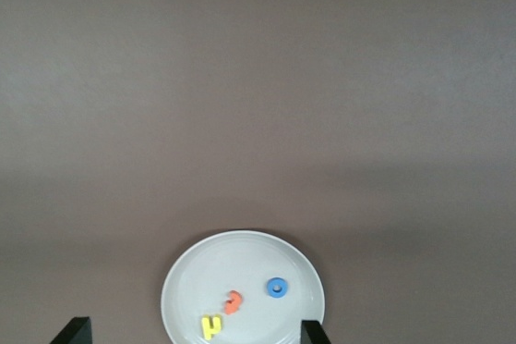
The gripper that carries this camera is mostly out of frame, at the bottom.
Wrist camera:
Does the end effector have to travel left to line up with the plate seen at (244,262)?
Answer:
no
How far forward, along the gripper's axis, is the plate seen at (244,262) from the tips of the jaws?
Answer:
Approximately 27.3 cm.
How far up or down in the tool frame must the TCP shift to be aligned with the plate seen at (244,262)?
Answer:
5.2 cm down.
